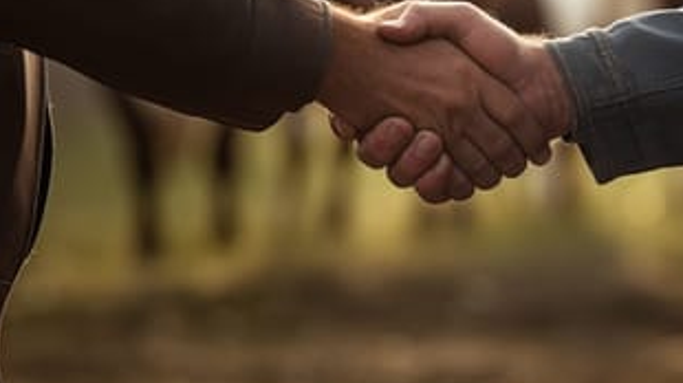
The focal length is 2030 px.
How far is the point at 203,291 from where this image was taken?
28.8 ft

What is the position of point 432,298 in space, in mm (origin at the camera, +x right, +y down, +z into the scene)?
(396, 462, 8777)

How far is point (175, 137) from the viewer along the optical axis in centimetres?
1103

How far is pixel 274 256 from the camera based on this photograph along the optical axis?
31.9 ft

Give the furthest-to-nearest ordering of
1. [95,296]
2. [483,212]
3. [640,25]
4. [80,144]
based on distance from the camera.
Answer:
[80,144], [483,212], [95,296], [640,25]

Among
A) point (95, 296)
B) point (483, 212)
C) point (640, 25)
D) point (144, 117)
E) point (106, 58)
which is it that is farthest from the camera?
point (483, 212)

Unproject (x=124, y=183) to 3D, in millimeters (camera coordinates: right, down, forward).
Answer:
(-1465, -53, 13785)

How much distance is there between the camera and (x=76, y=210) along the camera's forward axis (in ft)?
39.4

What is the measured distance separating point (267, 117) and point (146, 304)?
6255 millimetres

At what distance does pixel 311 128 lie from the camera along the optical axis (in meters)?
12.5

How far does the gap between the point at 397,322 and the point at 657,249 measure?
272cm

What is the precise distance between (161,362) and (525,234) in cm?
408

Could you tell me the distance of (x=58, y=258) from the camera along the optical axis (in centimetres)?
980

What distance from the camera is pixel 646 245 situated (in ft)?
35.1

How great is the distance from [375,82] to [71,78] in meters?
18.7

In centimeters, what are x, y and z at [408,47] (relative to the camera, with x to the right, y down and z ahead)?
(9, -20, 285)

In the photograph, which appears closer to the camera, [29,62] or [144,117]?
[29,62]

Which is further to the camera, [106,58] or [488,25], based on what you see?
[488,25]

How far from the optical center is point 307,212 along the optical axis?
474 inches

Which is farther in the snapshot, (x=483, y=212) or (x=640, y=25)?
(x=483, y=212)

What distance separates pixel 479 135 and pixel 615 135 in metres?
0.39

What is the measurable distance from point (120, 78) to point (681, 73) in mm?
738

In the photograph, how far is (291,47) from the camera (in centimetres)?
227
